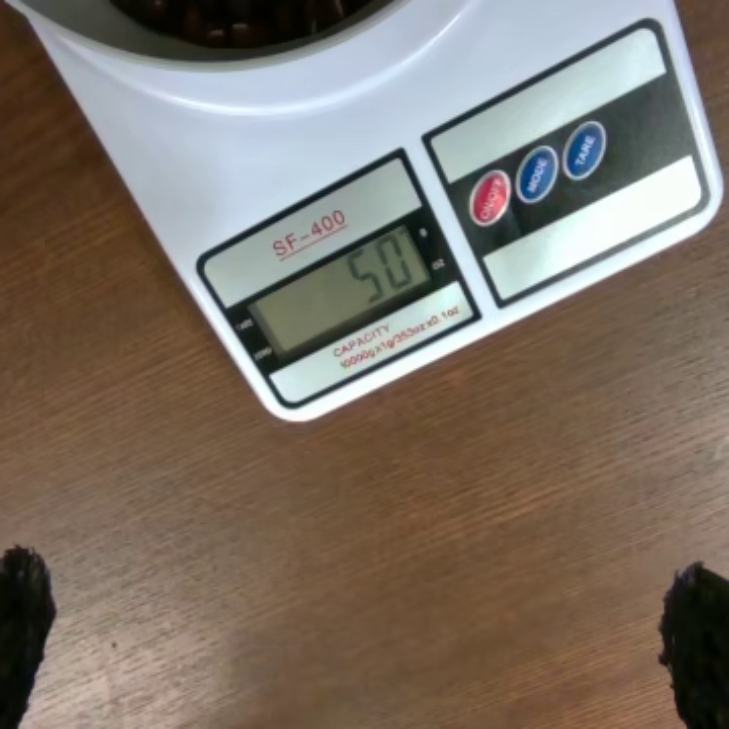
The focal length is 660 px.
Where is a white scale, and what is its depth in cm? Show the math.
Pixel: (397, 179)
Opposite edges: (142, 210), (715, 210)
Size in pixels = 715 - 142 = 573 px
Actual size ~ 16.5 cm
Distance = focal length * actual size / size in pixels = 660 * 16.5 / 573 = 19.0 cm
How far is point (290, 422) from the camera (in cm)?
22.8
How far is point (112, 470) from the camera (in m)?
0.234
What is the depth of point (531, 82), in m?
0.176
